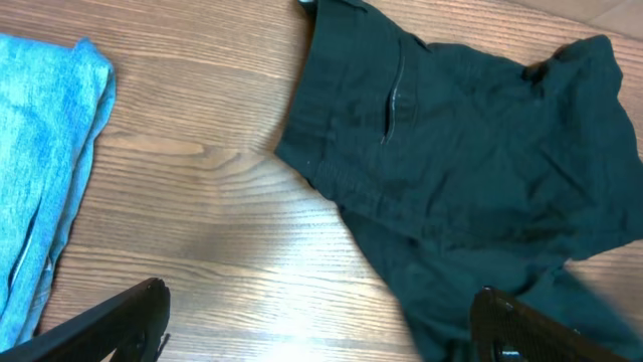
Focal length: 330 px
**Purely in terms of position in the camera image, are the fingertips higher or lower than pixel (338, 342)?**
higher

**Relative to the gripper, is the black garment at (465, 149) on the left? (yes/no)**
no

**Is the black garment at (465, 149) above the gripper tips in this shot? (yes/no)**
yes

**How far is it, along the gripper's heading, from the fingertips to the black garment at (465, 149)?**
30.8cm

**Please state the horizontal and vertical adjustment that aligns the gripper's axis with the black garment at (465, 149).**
17.6cm right; 6.8cm down

